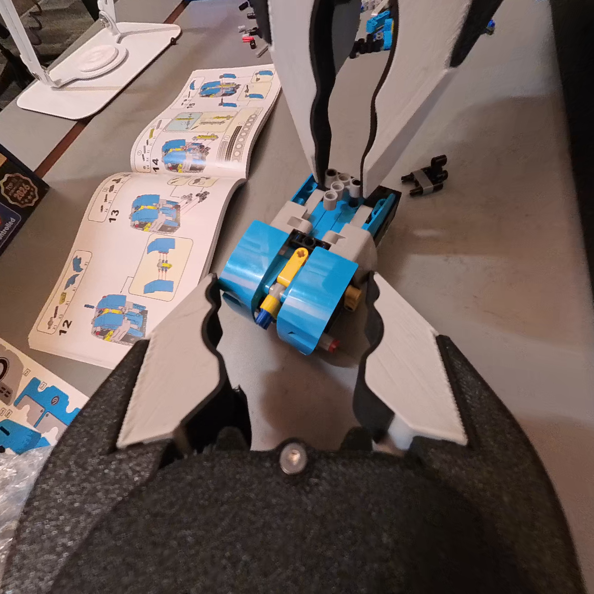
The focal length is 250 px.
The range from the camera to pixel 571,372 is 137 mm.
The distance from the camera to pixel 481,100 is 229 mm.
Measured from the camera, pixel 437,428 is 61 mm away.
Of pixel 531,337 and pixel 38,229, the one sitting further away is pixel 38,229.
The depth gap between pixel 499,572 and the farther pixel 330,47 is 64 mm.
